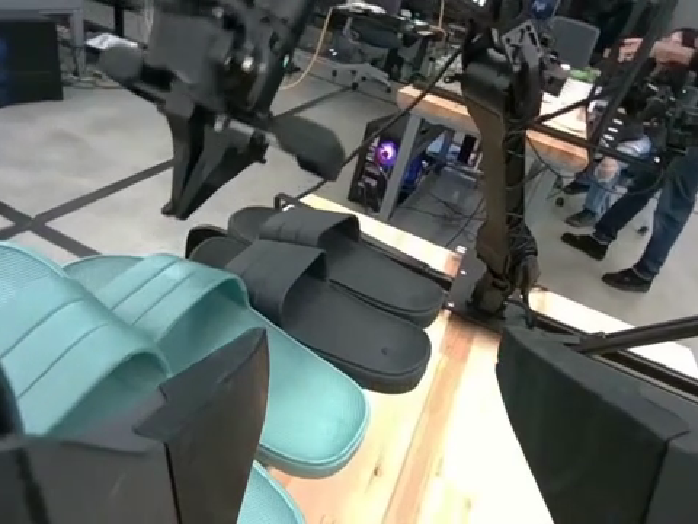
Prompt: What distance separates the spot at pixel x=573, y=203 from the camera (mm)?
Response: The depth is 3690 mm.

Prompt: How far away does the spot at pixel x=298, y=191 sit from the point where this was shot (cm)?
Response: Roughly 279.4 cm.

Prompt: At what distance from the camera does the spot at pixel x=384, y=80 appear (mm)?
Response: Roughly 4530 mm from the viewpoint.

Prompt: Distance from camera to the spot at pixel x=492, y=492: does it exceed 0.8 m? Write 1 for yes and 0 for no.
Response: 0

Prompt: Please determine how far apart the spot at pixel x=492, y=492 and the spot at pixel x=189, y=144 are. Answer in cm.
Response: 46.2 cm or so.

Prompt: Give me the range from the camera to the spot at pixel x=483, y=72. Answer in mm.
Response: 474 mm or so.

